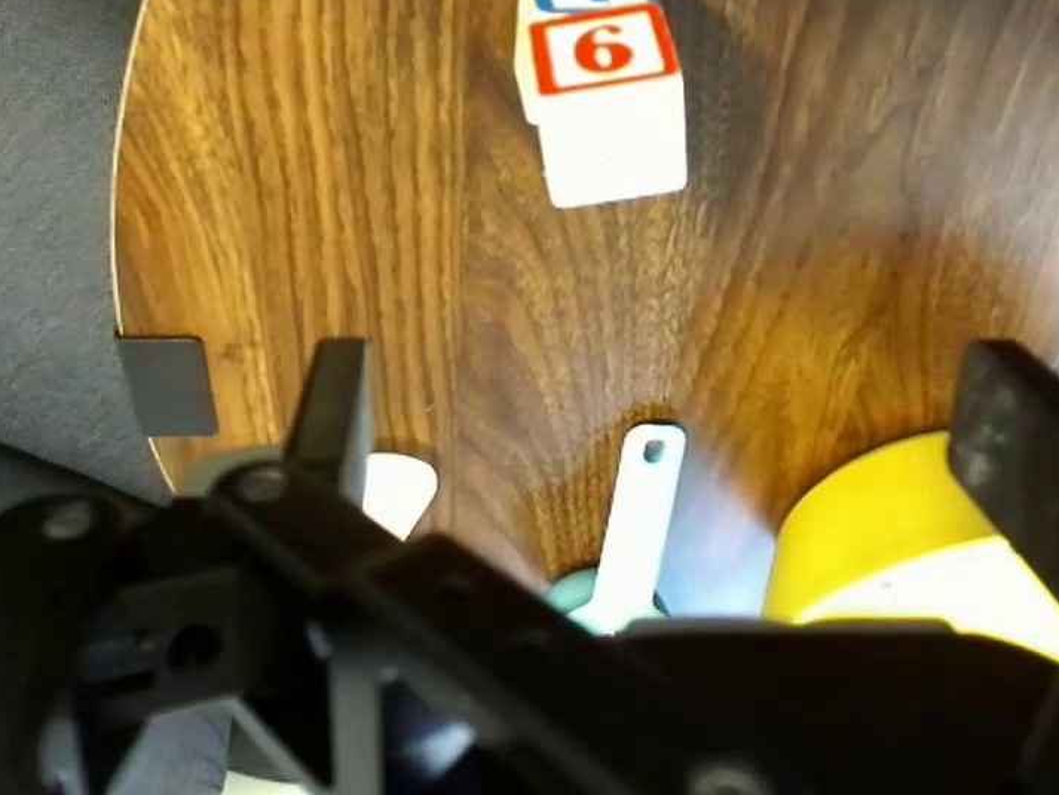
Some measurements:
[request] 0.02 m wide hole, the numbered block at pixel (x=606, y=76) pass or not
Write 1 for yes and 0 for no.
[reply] 0
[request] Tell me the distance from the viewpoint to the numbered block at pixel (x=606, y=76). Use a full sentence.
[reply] From the lens, the numbered block at pixel (x=606, y=76) is about 9.0 in away.
